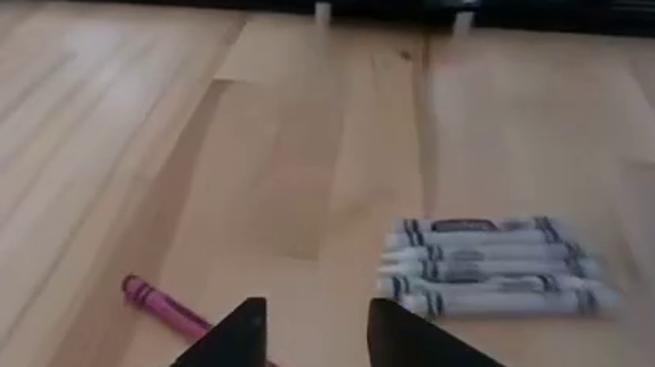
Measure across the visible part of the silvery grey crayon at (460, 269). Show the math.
True span ≈ 9.3 cm
Edge pixels: (378, 271), (600, 268)
Apparent span = √((600 - 378)² + (271 - 268)²) = 222 px
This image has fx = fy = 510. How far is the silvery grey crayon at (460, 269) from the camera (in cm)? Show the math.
Distance from the camera = focal length × true span / apparent span = 510 × 9.3 / 222 = 21.4 cm
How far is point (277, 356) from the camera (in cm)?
19.4
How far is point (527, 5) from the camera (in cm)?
39.0
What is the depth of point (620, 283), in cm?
21.5
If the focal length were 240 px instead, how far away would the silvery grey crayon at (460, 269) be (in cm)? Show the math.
Distance from the camera = focal length × true span / apparent span = 240 × 9.3 / 222 = 10.1 cm
